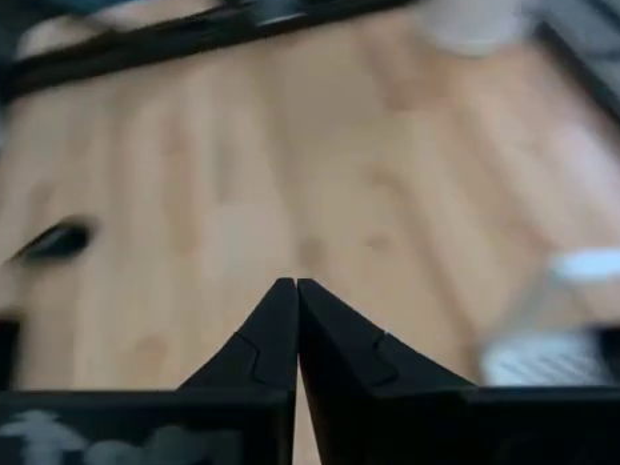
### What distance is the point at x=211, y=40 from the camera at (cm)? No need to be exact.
62 centimetres

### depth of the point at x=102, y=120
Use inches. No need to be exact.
22 inches

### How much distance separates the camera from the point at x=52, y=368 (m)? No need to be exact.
0.38 metres

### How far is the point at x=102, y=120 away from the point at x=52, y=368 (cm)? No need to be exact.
33 centimetres

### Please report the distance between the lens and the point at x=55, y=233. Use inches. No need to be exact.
18 inches

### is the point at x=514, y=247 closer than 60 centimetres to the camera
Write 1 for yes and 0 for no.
1

